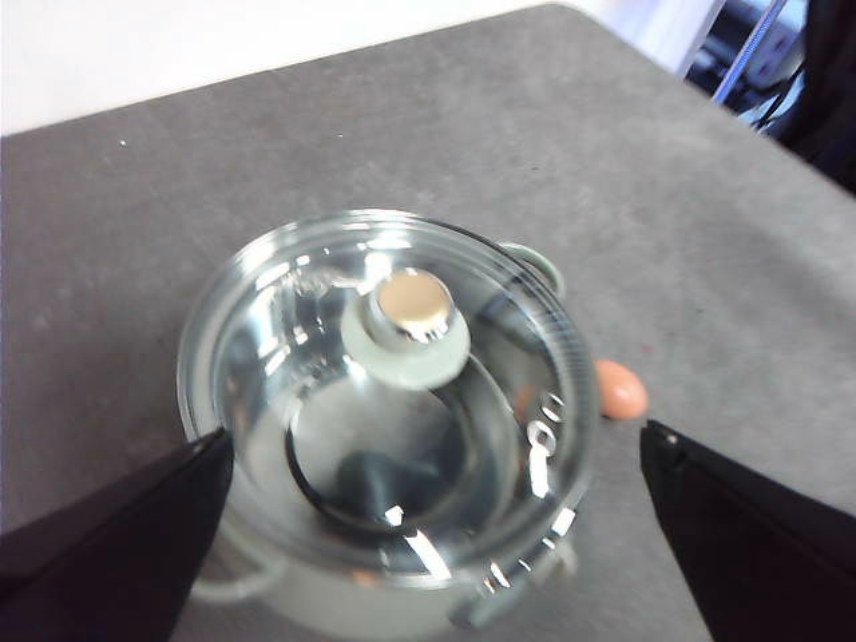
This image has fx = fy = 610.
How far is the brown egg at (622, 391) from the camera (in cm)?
51.8
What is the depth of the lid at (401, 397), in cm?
34.4
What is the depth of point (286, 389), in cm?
42.7
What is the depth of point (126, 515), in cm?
9.3
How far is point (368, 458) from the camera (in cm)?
44.2
